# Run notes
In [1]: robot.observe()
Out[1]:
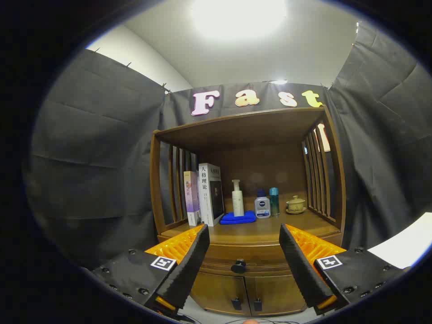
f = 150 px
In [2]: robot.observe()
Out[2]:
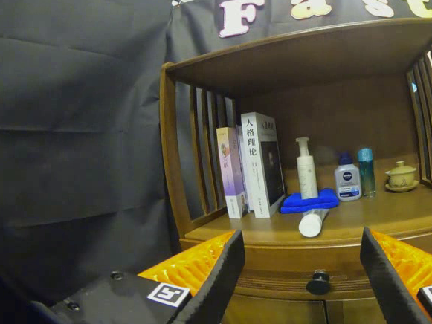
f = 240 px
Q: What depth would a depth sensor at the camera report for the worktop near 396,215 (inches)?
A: 13.2 inches
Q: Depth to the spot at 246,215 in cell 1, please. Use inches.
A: 20.1 inches
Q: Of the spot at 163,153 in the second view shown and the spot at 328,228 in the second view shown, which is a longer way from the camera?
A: the spot at 163,153 in the second view shown
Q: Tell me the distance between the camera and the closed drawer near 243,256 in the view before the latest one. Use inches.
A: 11.6 inches
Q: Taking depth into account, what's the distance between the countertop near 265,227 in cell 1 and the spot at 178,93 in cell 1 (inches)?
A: 65.7 inches
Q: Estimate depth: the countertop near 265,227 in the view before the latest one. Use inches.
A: 16.0 inches
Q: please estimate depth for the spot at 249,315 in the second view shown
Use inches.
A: 15.8 inches
